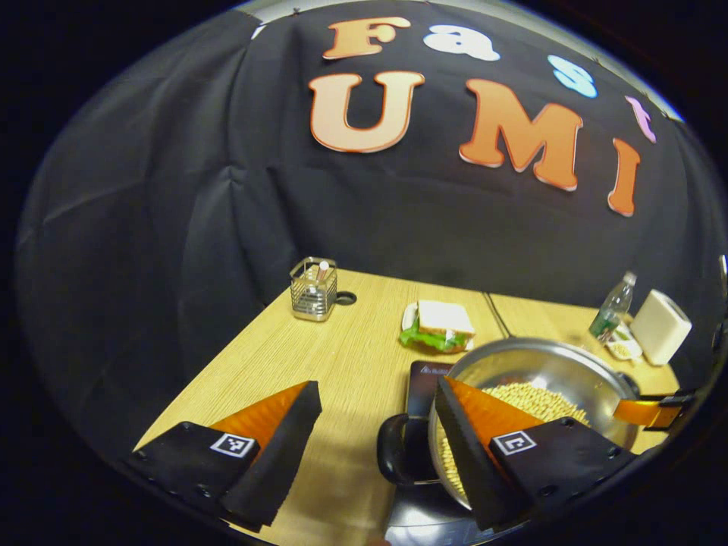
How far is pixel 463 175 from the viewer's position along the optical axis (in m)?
0.522

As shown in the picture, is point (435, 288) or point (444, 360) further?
point (435, 288)

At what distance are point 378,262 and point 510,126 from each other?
58.1 centimetres

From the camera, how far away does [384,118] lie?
1.646 ft

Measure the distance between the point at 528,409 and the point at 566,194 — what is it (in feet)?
1.951

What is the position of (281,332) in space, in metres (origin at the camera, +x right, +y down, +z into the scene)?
(-0.160, 0.131, 0.439)

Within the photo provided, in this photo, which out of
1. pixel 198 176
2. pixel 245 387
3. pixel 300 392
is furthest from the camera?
pixel 198 176

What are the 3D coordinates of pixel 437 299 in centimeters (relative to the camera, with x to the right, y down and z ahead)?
(19.0, 7.6, 59.9)

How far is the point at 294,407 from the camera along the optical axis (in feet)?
0.346

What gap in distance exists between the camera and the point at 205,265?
1.916 ft

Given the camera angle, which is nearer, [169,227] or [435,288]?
[169,227]

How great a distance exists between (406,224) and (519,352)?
45.7 cm

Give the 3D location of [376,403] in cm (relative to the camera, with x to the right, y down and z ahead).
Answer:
(1.7, 21.3, 30.2)

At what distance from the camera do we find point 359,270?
2.408ft

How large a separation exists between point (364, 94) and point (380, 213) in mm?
393

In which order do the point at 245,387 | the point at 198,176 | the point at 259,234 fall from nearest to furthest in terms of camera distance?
the point at 245,387 → the point at 198,176 → the point at 259,234

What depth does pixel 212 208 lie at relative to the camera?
575mm

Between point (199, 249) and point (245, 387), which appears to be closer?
point (245, 387)

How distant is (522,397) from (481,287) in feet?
1.471

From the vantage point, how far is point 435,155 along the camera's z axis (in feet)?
1.699

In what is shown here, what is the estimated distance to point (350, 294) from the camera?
582mm

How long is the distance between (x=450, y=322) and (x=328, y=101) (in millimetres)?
700

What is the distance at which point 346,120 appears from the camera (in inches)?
20.63
